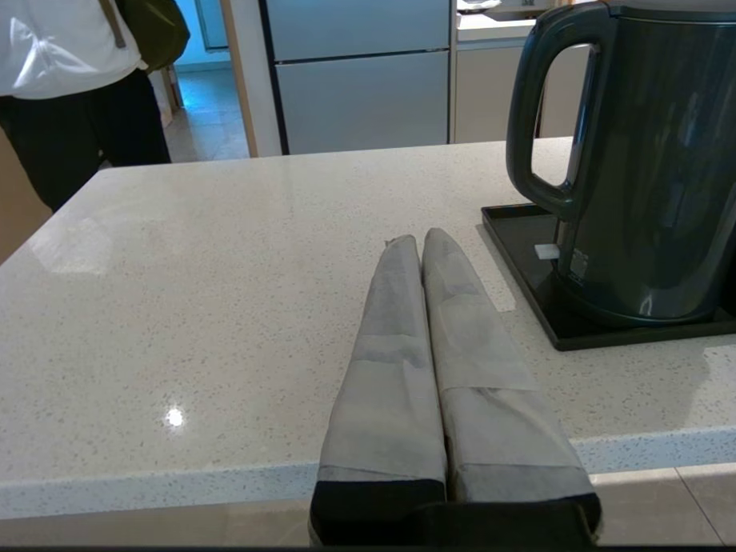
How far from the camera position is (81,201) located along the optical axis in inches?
29.43

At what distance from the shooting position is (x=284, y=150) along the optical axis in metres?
2.188

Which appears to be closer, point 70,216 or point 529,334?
point 529,334

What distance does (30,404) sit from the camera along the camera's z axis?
16.32 inches

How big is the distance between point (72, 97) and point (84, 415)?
1.342 m

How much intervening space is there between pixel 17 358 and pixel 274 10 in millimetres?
1736

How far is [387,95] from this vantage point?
80.51 inches

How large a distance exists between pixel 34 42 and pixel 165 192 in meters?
0.886

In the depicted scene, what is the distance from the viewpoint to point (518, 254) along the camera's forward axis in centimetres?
54.6

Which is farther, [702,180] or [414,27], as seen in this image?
[414,27]

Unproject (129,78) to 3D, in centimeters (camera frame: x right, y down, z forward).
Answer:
(-69.5, -58.0, 153.0)

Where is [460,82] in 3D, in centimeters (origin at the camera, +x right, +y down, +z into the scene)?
(37.6, -77.5, 208.7)

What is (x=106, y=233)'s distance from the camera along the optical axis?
0.658 m

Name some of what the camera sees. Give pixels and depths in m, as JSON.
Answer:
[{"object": "tray", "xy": [539, 296], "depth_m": 0.477}, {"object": "kettle", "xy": [658, 147], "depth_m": 0.358}]

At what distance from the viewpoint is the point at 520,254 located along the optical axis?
546 mm

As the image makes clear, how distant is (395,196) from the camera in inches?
27.76

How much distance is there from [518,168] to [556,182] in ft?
1.113
